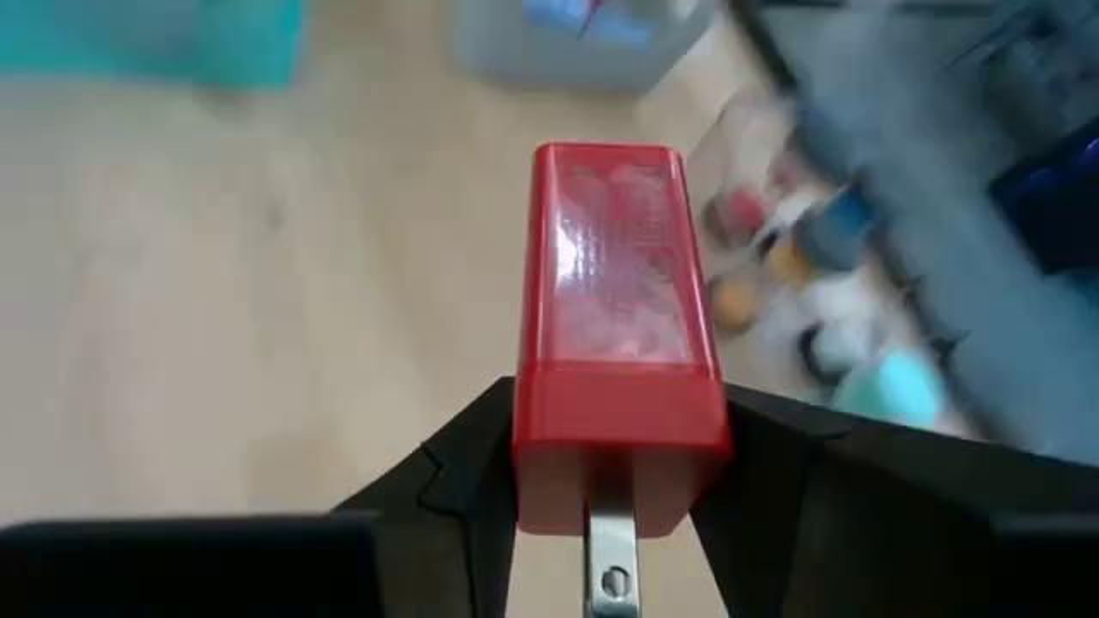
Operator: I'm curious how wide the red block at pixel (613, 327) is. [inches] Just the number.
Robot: 1.1
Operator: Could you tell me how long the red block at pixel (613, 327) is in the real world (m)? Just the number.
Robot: 0.054
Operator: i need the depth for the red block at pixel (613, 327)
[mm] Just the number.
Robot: 78
